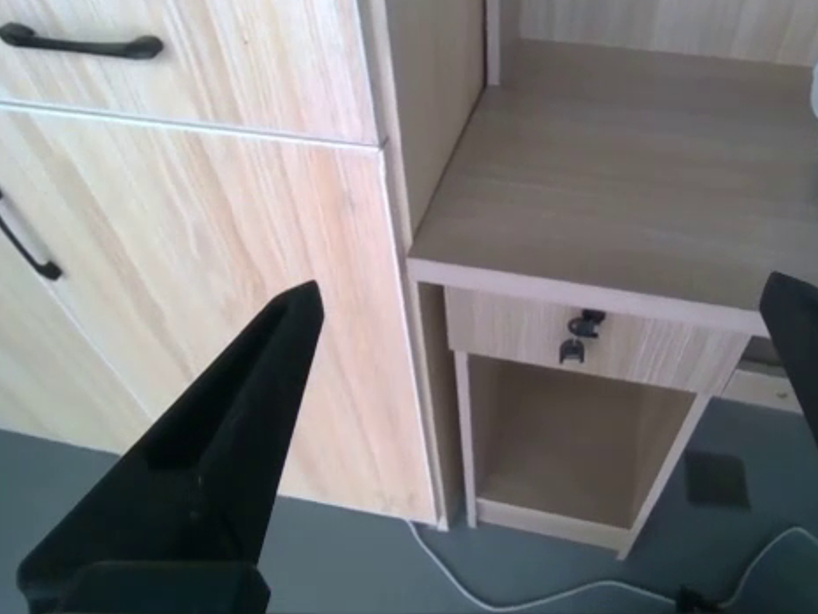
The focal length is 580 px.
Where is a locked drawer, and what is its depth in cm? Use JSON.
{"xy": [667, 354], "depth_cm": 56.3}
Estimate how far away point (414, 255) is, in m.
0.521
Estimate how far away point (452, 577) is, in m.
1.008
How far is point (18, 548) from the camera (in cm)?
105.4
